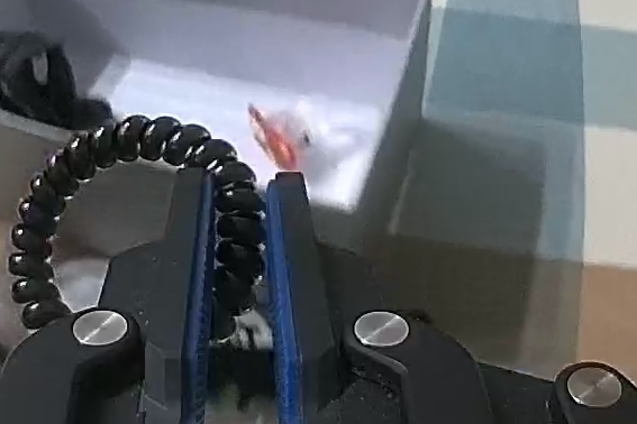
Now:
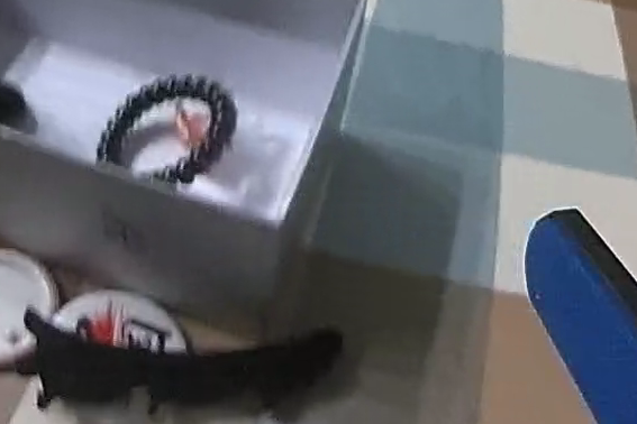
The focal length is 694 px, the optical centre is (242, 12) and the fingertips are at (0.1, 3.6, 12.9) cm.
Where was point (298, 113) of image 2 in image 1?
[373, 102]
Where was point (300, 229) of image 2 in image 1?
[385, 216]
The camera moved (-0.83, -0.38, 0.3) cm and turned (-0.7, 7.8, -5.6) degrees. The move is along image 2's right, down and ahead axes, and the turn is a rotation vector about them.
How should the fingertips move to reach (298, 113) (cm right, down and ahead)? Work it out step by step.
Same point in image 1: (373, 102)
Lens distortion: too large to triangulate
Depth by eye ≈ 25.5 cm
Right of the camera = (x - centre x) × depth / focal length = (298 - 242) × 25.5 / 694 = 2.1 cm
Down from the camera = (y - centre y) × depth / focal length = (113 - 12) × 25.5 / 694 = 3.7 cm
From the fingertips = (right, down, depth) - fingertips = (2.1, 3.7, 25.5) - (0.1, 3.6, 12.9) = (2.0, 0.1, 12.6) cm
Would the fingertips close on that exact spot? no
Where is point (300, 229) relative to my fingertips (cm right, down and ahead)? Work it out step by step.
Same point in image 1: (385, 216)
Lens distortion: too large to triangulate
Depth by eye ≈ 20.2 cm
Right of the camera ≈ 1.8 cm
Down from the camera ≈ 6.6 cm
From the fingertips = (right, down, depth) - fingertips = (1.8, 6.6, 20.2) - (0.1, 3.6, 12.9) = (1.7, 3.0, 7.3) cm
Would the fingertips close on that exact spot? no
